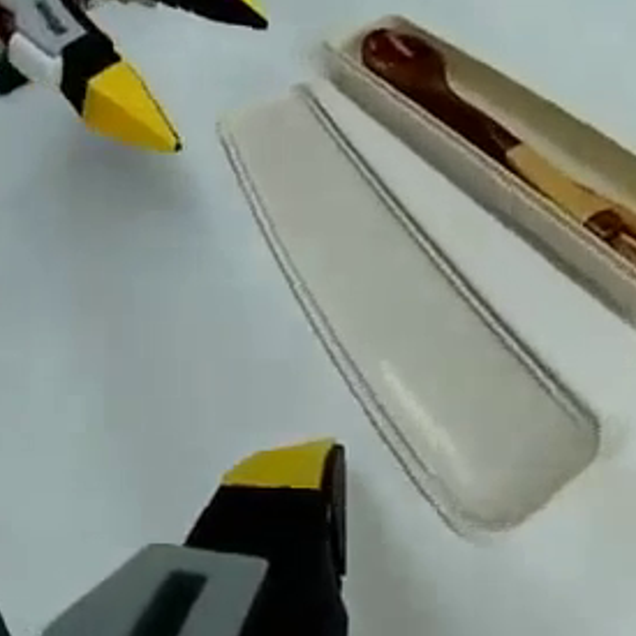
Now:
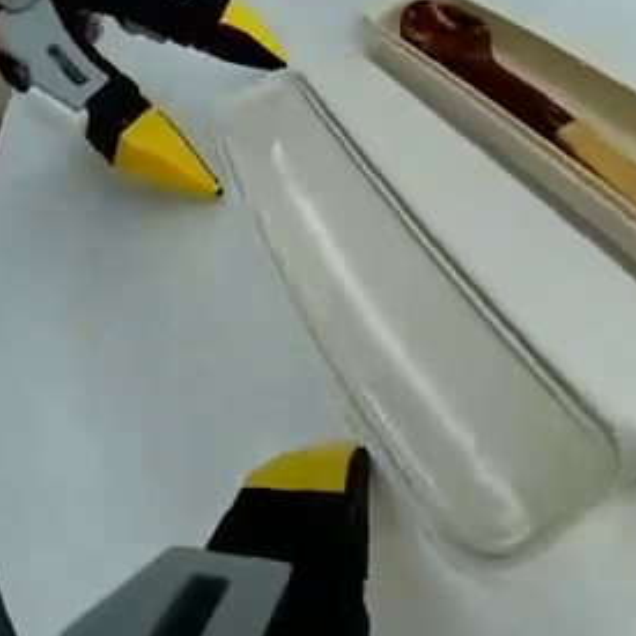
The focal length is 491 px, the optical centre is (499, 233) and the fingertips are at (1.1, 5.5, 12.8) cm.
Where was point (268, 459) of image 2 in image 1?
[246, 456]
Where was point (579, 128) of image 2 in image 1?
[525, 150]
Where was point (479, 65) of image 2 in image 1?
[435, 93]
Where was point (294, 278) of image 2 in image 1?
[289, 259]
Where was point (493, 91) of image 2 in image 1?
[447, 116]
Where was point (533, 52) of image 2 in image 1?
[484, 80]
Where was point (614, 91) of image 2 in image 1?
[557, 116]
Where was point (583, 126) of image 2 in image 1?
[529, 148]
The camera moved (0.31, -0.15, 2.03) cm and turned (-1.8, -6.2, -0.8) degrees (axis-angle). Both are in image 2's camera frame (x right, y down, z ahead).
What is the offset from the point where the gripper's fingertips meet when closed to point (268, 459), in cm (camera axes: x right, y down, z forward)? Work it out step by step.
Same point in image 1: (246, 456)
Lens distortion: too large to triangulate
Depth ≈ 12.0 cm
Right of the camera ≈ -6.7 cm
Down from the camera ≈ 6.6 cm
From the fingertips = (right, down, depth) − fingertips = (-6.7, 6.6, 12.0) − (1.1, 5.5, 12.8) = (-7.8, 1.1, -0.8) cm
Between the fingers? no
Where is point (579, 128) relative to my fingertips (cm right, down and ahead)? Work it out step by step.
Same point in image 1: (525, 150)
Lens distortion: small
Without the rotation = (525, 150) rotated by (1.8, 6.2, 0.8) degrees = (580, 134)
Disparity in y = 134 − 128 = 6 px, too small to triangulate
Depth ≈ 16.9 cm
Right of the camera = (x − centre x) × depth / focal length = (579 − 499) × 16.9 / 491 = 2.8 cm
Down from the camera = (y − centre y) × depth / focal length = (128 − 233) × 16.9 / 491 = -3.6 cm
From the fingertips = (right, down, depth) − fingertips = (2.8, -3.6, 16.9) − (1.1, 5.5, 12.8) = (1.7, -9.1, 4.1) cm
Between the fingers? no
